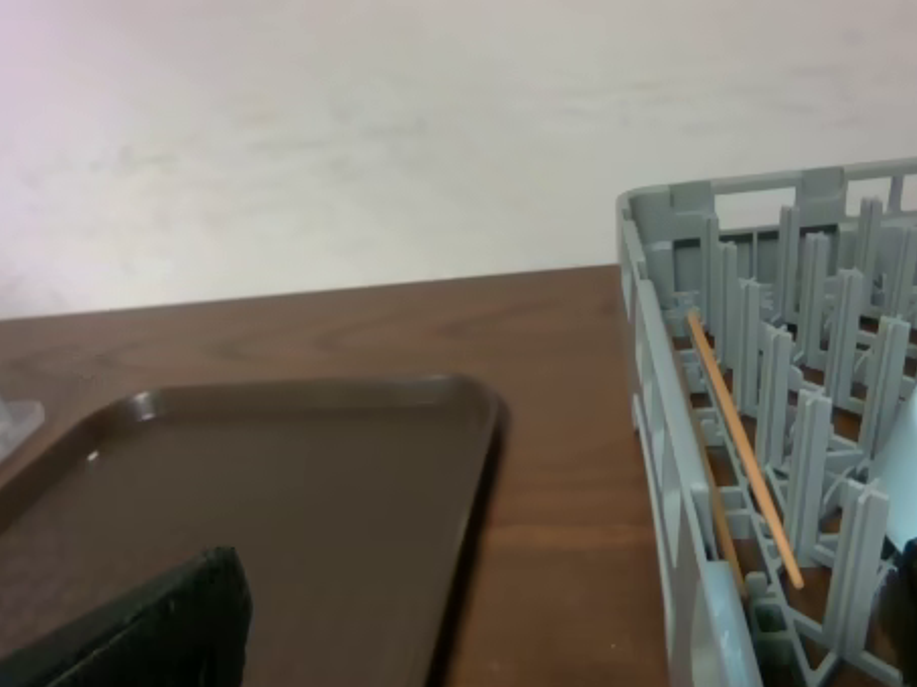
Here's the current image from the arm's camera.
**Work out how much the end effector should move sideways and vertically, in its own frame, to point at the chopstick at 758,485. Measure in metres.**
right by 0.096 m / down by 0.115 m

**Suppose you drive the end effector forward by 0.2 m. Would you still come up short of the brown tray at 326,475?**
yes

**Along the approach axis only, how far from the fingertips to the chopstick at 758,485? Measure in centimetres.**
19.3 cm

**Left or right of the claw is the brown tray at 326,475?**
left

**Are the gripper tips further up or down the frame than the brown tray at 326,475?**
down

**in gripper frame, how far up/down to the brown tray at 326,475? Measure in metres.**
down by 0.154 m

